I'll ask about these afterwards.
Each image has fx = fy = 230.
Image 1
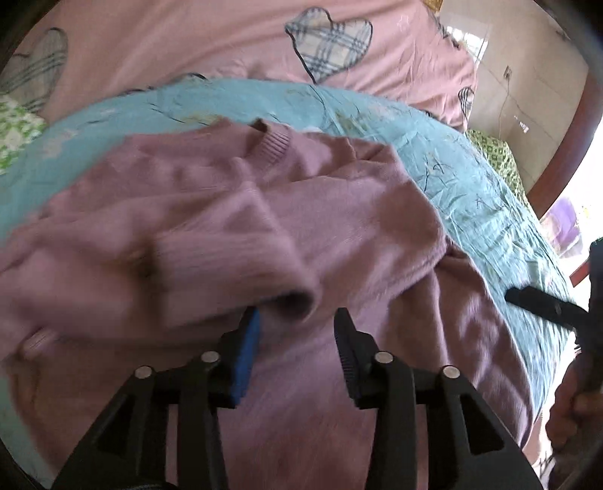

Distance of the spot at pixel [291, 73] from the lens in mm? 337 mm.
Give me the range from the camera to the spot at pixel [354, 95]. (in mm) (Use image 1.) 367 mm.
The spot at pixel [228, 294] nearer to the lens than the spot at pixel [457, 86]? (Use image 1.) Yes.
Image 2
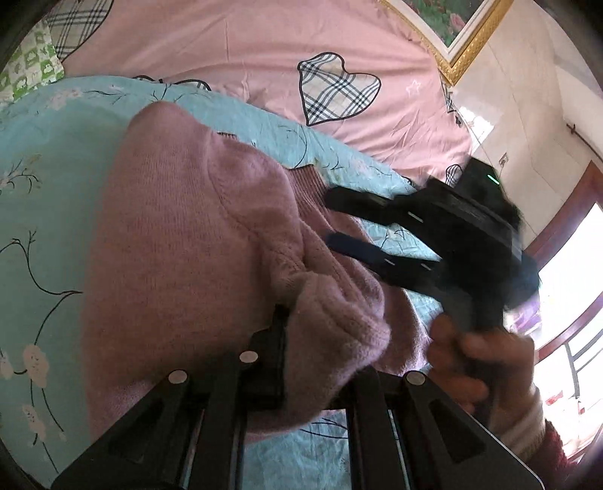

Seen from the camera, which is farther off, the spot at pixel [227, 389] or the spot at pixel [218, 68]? The spot at pixel [218, 68].
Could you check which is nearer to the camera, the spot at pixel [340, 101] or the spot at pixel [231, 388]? The spot at pixel [231, 388].
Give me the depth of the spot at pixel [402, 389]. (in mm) 65 mm.
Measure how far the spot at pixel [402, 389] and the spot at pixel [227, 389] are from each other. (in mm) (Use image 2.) 59 mm.
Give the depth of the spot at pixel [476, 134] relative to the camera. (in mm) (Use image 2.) 764 mm.
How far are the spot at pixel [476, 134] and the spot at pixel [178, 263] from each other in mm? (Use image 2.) 1279 mm.
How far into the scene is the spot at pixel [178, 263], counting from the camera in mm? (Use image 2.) 110 mm.
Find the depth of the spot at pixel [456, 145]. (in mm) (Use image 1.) 381 mm.
